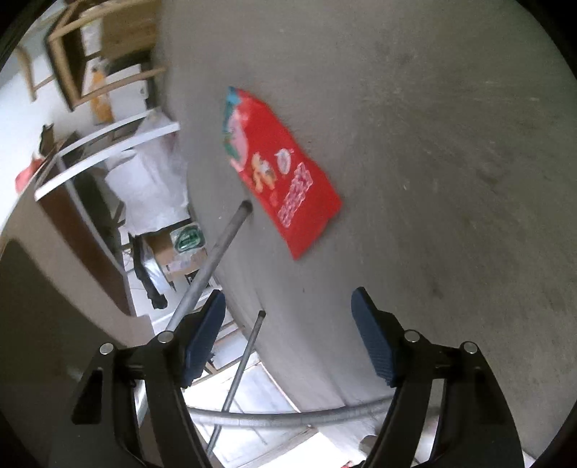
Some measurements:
<question>The spot at pixel (x=146, y=108) and the grey floor at pixel (x=451, y=180): distance? Don't guess: give none if it isn't shown.</question>
<answer>163.1 centimetres or so.</answer>
<question>Nearer to camera: the spot at pixel (x=251, y=368), or the spot at pixel (x=351, y=230)?</question>
<answer>I'd say the spot at pixel (x=351, y=230).</answer>
<question>how far away is the spot at pixel (x=162, y=116) from the spot at pixel (x=325, y=281)</question>
<answer>Estimated: 95.5 centimetres.</answer>
